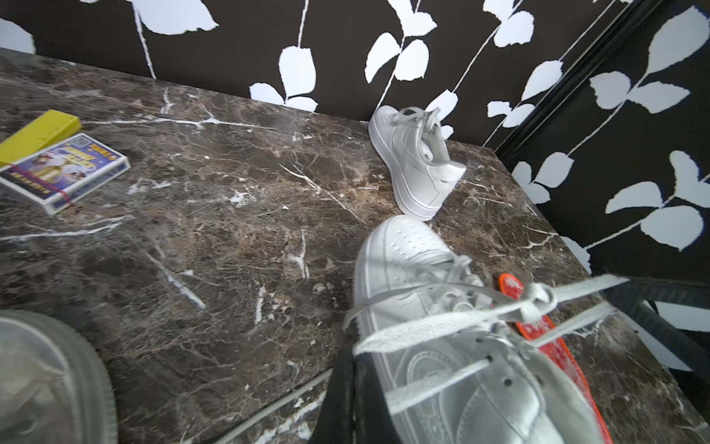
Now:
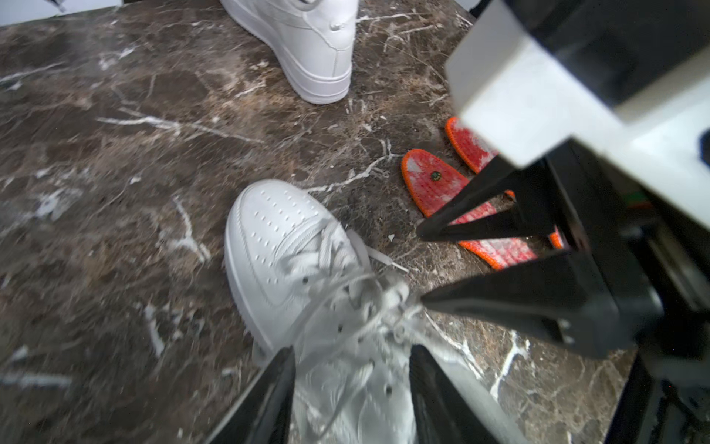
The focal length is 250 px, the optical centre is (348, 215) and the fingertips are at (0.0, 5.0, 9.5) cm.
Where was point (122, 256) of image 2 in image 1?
[261, 248]
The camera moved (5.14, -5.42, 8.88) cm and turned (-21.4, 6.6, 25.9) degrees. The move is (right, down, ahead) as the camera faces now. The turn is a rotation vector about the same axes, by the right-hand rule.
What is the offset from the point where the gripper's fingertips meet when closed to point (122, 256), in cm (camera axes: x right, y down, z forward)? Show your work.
Same point in image 1: (261, 248)
Lens distortion: small
Without the rotation = (261, 248) rotated by (21.4, -6.6, -25.9) degrees = (232, 199)
Parallax in x = 232 - 122 = 110 px
Pixels from centre = 232 - 348 = -116 px
Depth = (focal length · move right - pixels from centre · move ahead) / parallax = (250 · 5.14 - (-116) · 8.88) / 110 = (1285 - (-1030.08)) / 110 = 2315.08 / 110 = 21.0 cm
Right of the camera ≈ -19.1 cm
Down from the camera ≈ 3.3 cm
From the fingertips = (right, down, depth) - fingertips = (-19.1, 3.3, 21.0) - (0.0, 5.0, 9.5) = (-19.1, -1.7, 11.5) cm
If I closed now, would that point be between the fingertips? no
